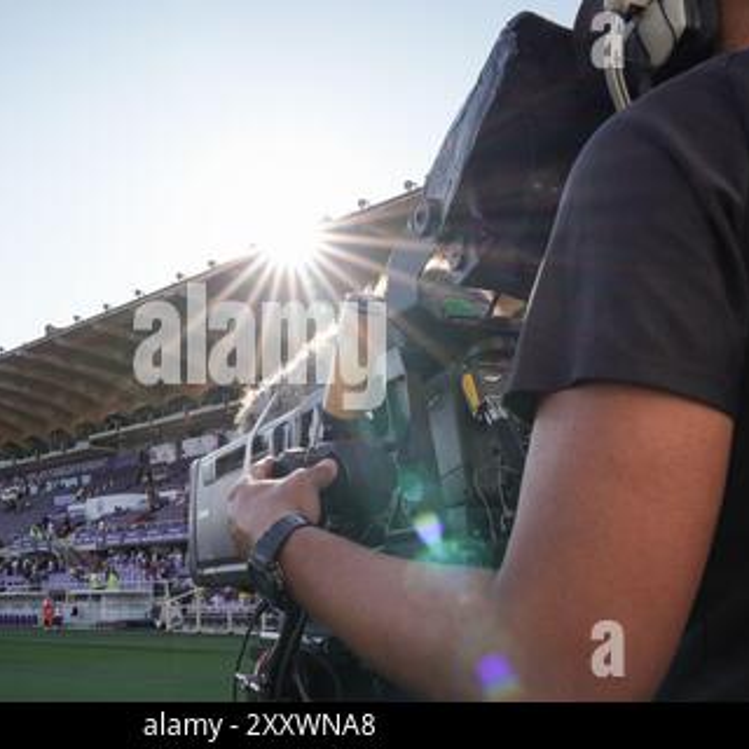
Out of the broadcast television camera at (434, 361) and the wristwatch at (270, 560), the one further from the camera is the broadcast television camera.
The true length of the wristwatch at (270, 560), not its pixel size, is 6 centimeters.
